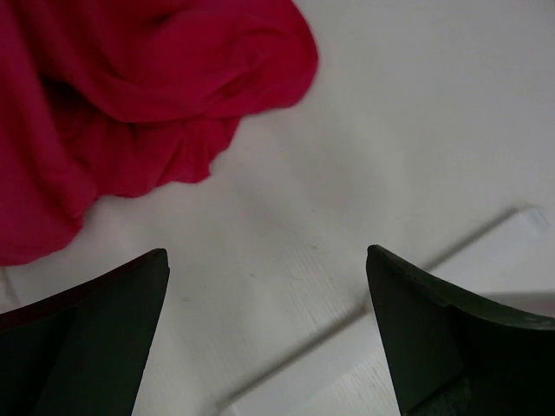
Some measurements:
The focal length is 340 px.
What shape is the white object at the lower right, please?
It is a long, straight, narrow strip.
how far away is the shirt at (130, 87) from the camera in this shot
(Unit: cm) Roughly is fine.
Around 26 cm.
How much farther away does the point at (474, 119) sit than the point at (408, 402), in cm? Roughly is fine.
Approximately 28 cm.
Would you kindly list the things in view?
Red cloth, white strip, pale surface, dark gripper fingers.
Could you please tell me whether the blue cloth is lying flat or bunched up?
The cloth is bunched up, but it is red rather than blue.
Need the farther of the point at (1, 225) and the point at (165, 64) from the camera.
Probably the point at (165, 64).
